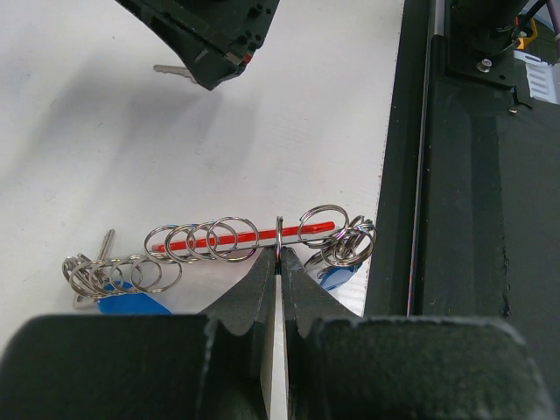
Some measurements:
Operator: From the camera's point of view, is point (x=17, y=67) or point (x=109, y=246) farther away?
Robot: Point (x=17, y=67).
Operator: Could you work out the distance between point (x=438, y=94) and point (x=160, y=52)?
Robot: About 25.8 cm.
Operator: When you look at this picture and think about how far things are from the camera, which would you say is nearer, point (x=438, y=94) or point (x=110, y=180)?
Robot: Point (x=110, y=180).
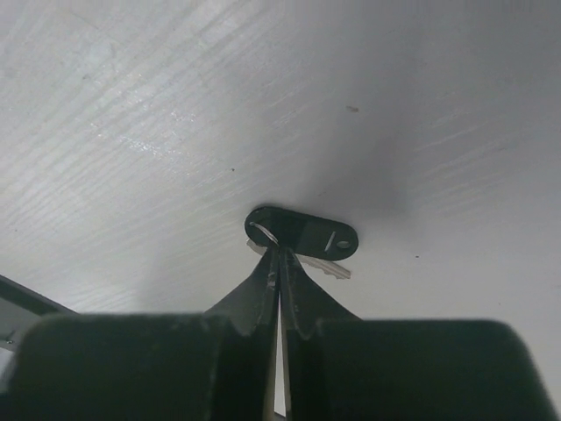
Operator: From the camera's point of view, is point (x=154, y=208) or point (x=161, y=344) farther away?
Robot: Point (x=154, y=208).
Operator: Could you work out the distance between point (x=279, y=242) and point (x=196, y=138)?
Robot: About 5.6 cm.
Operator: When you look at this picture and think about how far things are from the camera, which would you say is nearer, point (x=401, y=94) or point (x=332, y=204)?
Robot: Point (x=401, y=94).
